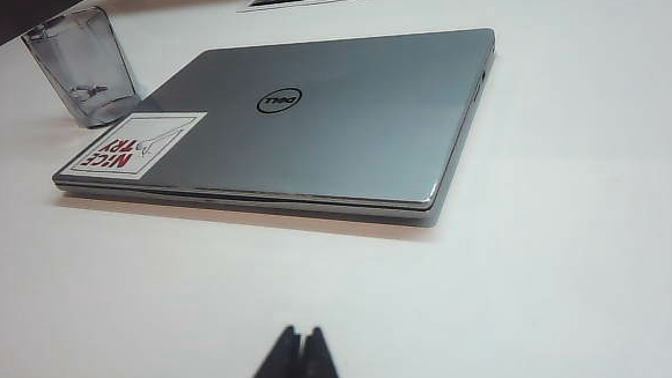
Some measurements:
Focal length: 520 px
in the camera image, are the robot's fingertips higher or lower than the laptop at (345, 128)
Lower
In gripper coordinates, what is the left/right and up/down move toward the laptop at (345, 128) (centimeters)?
Left: 0.3 cm, then down: 10.7 cm
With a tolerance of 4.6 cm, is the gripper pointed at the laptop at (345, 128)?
No
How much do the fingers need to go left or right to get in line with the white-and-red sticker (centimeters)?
Left: 18.0 cm
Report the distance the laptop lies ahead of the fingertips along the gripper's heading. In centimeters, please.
About 26.6 cm
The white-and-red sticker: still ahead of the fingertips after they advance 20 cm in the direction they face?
Yes
